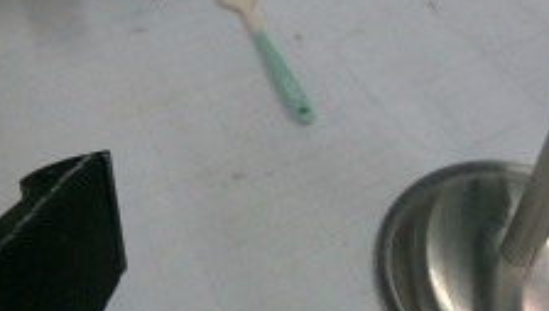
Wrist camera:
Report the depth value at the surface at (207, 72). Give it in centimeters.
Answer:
41.2
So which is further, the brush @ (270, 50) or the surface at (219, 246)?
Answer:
brush @ (270, 50)
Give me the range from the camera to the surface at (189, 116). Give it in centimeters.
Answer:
38.3
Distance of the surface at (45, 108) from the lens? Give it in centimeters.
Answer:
40.4
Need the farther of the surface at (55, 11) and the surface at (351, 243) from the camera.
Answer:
surface at (55, 11)
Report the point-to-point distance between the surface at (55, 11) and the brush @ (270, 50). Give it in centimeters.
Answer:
21.0
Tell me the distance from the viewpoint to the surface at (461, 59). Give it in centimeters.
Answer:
39.3
